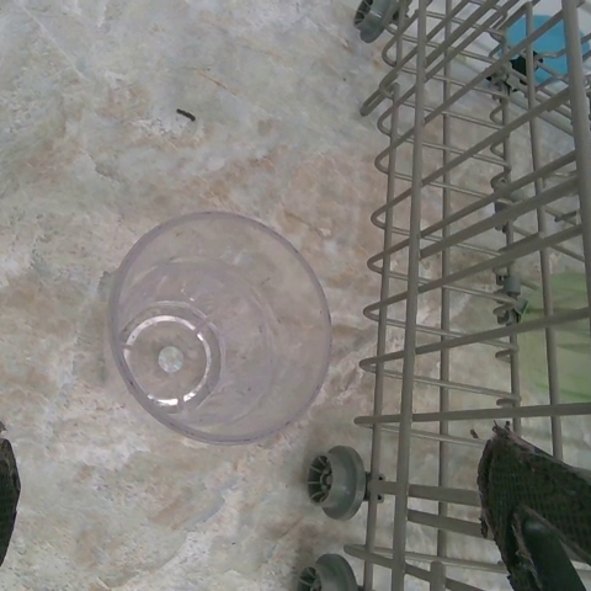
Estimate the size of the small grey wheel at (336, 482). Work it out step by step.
Actual size ≈ 3.5 cm
Edges: (331, 517), (343, 446)
Size in pixels = sqrt((343 - 331)^2 + (517 - 446)^2) = 72 px
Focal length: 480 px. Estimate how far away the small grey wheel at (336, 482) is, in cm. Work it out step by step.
Depth = focal length * actual size / size in pixels = 480 * 3.5 / 72 = 23.3 cm
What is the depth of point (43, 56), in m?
0.267
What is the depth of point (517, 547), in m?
0.083
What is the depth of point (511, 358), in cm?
33.1
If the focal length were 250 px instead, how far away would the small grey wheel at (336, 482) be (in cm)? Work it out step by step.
Depth = focal length * actual size / size in pixels = 250 * 3.5 / 72 = 12.2 cm
